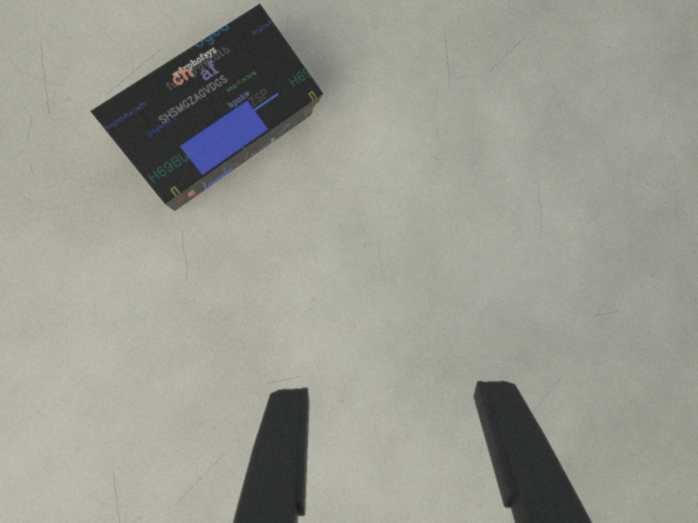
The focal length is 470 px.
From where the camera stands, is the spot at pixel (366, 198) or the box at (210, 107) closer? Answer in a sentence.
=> The nearer to the camera, of the spot at pixel (366, 198) and the box at (210, 107), is the box at (210, 107).
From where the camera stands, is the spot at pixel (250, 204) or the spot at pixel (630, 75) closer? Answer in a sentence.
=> The nearer to the camera, of the spot at pixel (250, 204) and the spot at pixel (630, 75), is the spot at pixel (250, 204).
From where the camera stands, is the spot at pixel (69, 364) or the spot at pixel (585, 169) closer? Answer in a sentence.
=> The nearer to the camera, of the spot at pixel (69, 364) and the spot at pixel (585, 169), is the spot at pixel (69, 364).
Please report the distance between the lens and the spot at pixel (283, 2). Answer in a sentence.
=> The spot at pixel (283, 2) is at a depth of 18.4 centimetres.
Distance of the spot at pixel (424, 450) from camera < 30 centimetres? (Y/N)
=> Y
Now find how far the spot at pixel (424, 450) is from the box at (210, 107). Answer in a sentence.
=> The distance separating the box at (210, 107) and the spot at pixel (424, 450) is roughly 16.0 centimetres.
